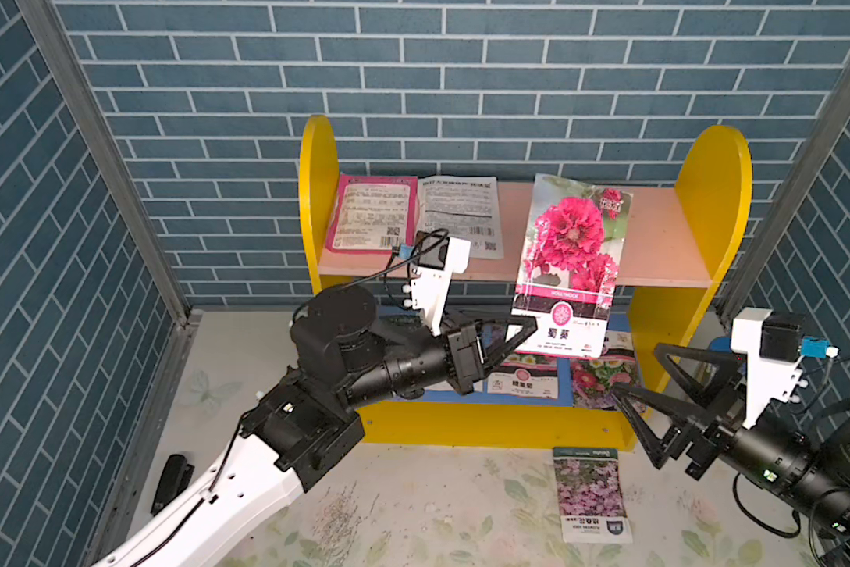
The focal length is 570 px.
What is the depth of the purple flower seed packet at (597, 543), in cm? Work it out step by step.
Real size ≈ 10.9 cm
Edges: (563, 543), (631, 543)
Apparent size = 631 − 563 = 68 px
Distance = focal length × real size ÷ apparent size = 570 × 10.9 ÷ 68 = 91.4 cm
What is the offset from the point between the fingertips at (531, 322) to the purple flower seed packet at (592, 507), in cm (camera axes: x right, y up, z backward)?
16.2, -27.8, -36.7
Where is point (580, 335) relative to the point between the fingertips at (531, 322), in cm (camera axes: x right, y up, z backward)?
5.4, -1.2, -2.1
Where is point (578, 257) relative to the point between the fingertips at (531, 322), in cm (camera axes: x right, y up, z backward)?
4.7, 6.6, -0.2
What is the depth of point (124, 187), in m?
1.014
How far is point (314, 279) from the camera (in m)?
0.726
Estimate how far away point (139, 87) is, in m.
0.906
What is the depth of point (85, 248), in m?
0.939
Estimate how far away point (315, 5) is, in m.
0.816
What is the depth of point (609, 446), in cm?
101.6
